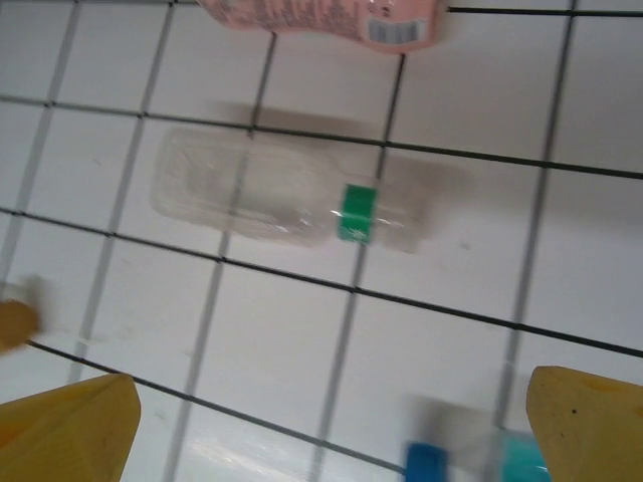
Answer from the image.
range to the spot at (x=621, y=438) - 2.5 inches
the spot at (x=166, y=50) distance from the blue cap at (x=427, y=465) - 13.7 inches
the blue cap at (x=427, y=465) range from camera - 7.9 inches
the spot at (x=415, y=199) depth value - 10.1 inches
